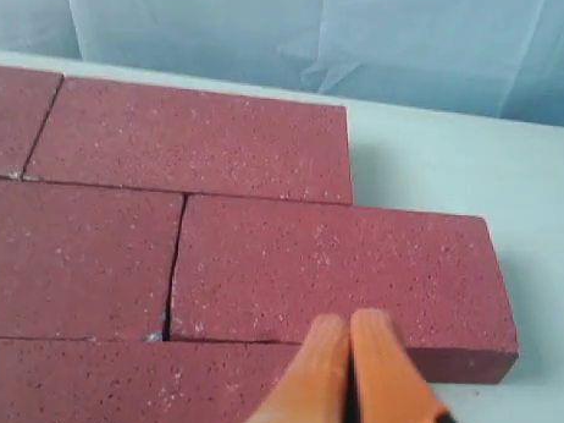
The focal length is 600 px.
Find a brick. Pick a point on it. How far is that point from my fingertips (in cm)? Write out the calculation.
Where the fingertips would meet: at (353, 358), depth ≈ 12.0 cm
Brick: at (120, 135), depth ≈ 46.6 cm
Ahead = object depth - fingertip depth = 46.6 - 12.0 = 34.6 cm
Right of the fingertips ≈ -18.1 cm
Down from the fingertips ≈ -8.0 cm
Distance = √(ahead² + right² + down²) = √(34.6² + (-18.1)² + (-8.0)²) = 39.9 cm
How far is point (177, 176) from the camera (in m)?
0.449
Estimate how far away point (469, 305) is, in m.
0.424
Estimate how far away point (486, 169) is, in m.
0.595
